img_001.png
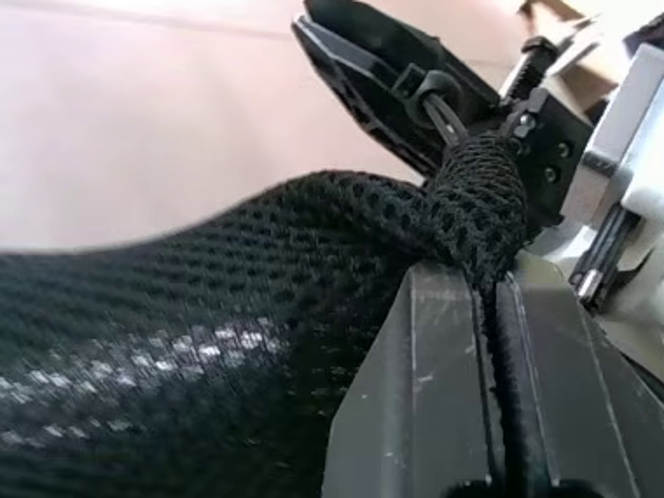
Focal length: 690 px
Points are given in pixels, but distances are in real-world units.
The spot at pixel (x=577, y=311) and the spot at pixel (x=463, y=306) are 0.013 m apart.
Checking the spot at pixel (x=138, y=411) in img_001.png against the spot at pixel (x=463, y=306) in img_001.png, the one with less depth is the spot at pixel (x=463, y=306) in img_001.png.
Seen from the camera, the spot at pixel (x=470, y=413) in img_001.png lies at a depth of 0.062 m.
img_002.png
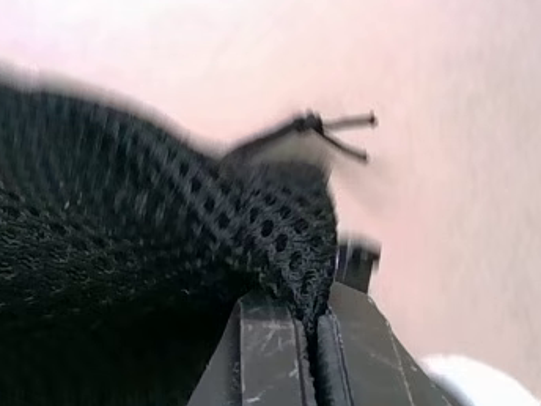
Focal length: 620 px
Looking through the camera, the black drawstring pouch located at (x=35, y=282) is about 0.090 m away.
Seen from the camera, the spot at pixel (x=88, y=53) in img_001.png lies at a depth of 0.285 m.
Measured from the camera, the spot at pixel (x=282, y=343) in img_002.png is 0.069 m away.
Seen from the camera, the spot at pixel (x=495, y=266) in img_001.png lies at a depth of 0.084 m.
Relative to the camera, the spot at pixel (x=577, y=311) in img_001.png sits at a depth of 0.075 m.
